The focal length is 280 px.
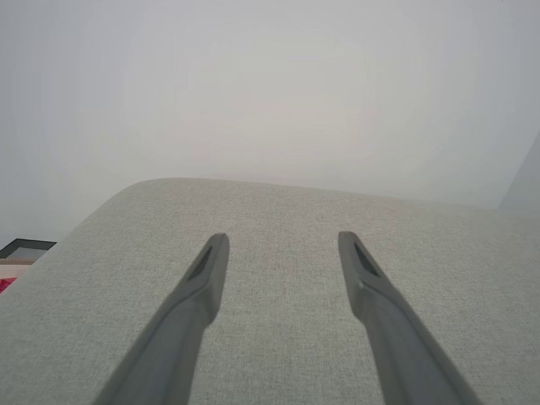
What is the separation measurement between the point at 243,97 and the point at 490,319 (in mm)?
575

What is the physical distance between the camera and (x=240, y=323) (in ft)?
0.790

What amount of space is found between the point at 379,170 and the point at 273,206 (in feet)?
1.254

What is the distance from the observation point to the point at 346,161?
2.206 ft

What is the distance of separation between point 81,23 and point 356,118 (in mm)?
621

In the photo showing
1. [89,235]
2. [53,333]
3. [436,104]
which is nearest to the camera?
[53,333]

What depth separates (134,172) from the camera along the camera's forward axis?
0.724 metres

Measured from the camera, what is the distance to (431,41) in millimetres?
537

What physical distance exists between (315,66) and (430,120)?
0.297 metres

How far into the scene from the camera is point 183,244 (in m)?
0.331

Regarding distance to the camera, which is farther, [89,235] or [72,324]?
[89,235]

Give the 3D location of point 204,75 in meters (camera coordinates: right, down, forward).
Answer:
(-0.142, -0.279, 0.602)

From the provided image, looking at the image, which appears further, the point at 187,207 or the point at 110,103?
the point at 110,103

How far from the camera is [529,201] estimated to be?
663 millimetres

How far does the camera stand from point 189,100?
630 mm

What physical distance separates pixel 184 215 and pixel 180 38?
1.335ft

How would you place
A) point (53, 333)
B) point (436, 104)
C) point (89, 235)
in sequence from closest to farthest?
point (53, 333), point (89, 235), point (436, 104)

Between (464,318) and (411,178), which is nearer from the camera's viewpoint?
(464,318)

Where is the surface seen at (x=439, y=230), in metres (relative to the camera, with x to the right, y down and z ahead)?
(0.243, 0.040, 0.379)

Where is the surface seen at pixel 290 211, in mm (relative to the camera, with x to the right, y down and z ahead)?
(31, 13, 404)

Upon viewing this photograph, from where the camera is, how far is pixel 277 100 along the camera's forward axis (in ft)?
2.024

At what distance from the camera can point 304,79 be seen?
592 mm

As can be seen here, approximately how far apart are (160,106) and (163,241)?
0.422 meters
